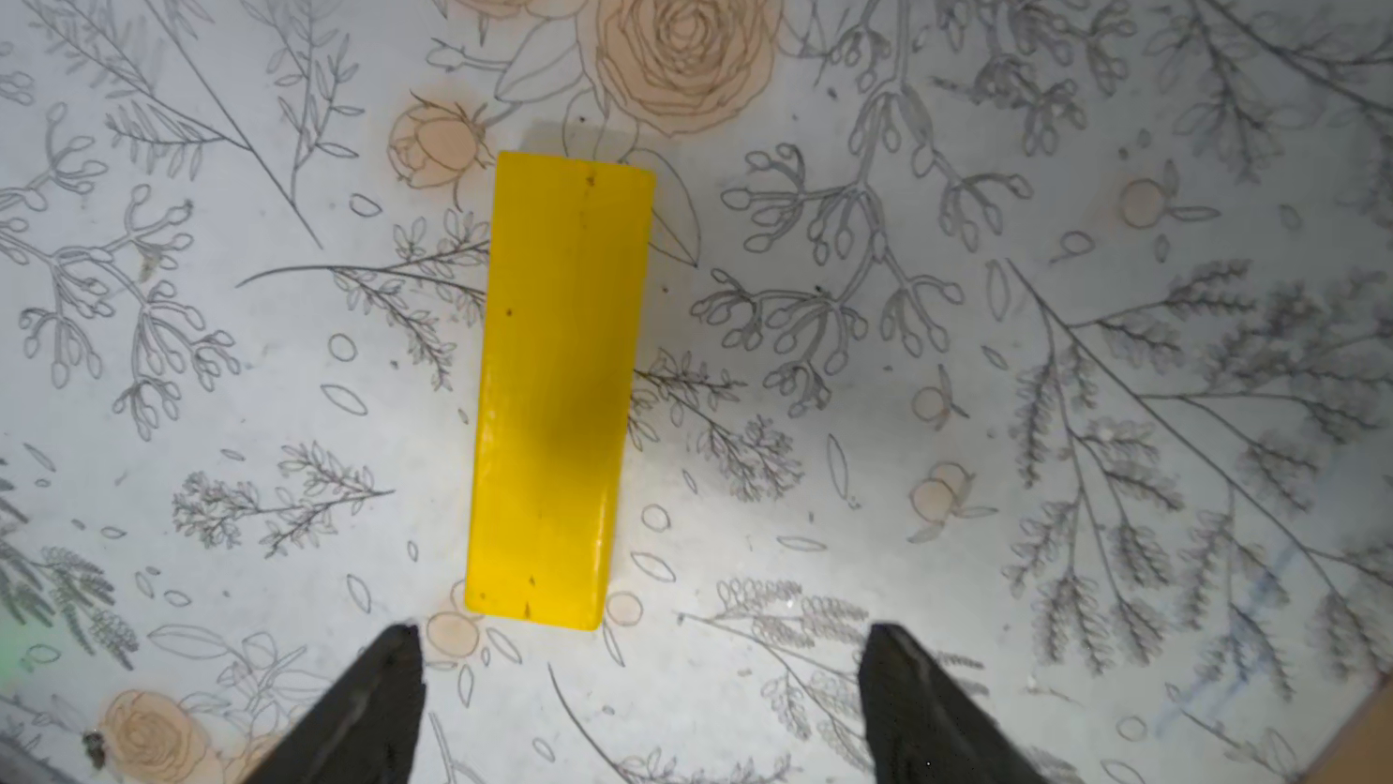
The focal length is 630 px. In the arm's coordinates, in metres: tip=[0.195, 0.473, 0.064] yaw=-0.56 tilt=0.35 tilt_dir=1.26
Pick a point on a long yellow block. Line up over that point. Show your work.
Long yellow block: at (572, 212)
Going straight down, the gripper lands at: (664, 512)
Gap right in the picture ≈ -0.017 m
Gap up in the picture ≈ 0.063 m
Picture right, in the arm's axes = (cos(yaw), sin(yaw)) = (cos(-0.56), sin(-0.56)) = (0.847, -0.531)
Picture up, in the arm's axes = (-sin(yaw), cos(yaw)) = (0.531, 0.847)
Move = gap right · picture right + gap up · picture up = -0.017 · (0.847, -0.531) + 0.063 · (0.531, 0.847) = (0.019, 0.062) m
Target = tip + move = (0.195, 0.473) + (0.019, 0.062) = (0.214, 0.535) m
Distance to move = √(0.019² + 0.062²) = 0.065 m
Lined up to begin with (within 0.02 m)? 0.065 ≥ 0.02, so no
